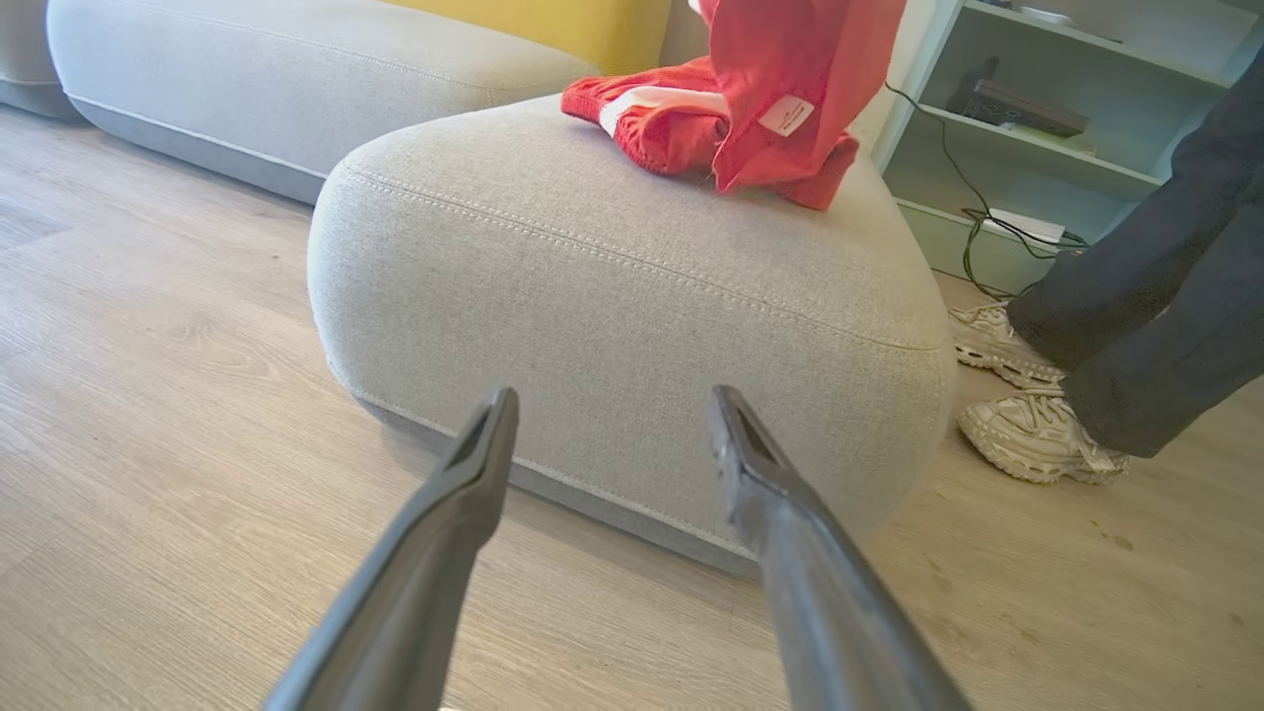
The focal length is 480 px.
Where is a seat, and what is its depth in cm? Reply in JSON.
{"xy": [613, 266], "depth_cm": 35.4}
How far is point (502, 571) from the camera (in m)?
0.486
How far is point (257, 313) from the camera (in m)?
0.711
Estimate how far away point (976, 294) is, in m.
1.357
